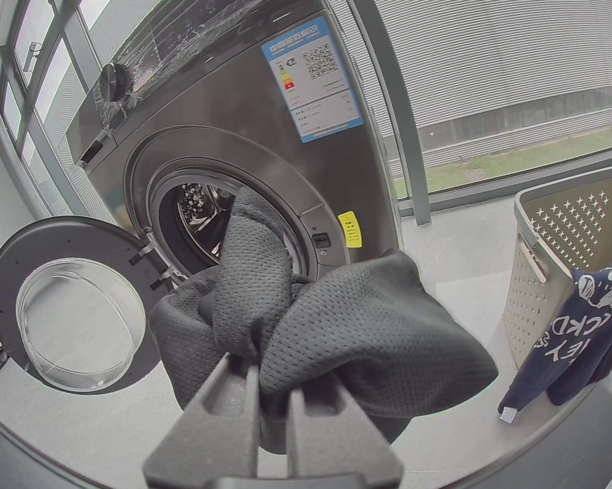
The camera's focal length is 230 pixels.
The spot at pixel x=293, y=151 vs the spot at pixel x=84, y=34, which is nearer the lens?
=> spot at pixel x=293, y=151
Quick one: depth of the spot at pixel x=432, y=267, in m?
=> 0.792
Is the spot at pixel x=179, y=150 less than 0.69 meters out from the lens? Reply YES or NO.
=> YES
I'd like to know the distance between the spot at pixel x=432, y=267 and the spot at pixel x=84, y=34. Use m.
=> 2.277
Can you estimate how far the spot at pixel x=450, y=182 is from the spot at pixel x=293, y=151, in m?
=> 1.022
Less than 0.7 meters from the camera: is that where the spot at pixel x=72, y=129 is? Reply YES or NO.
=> YES
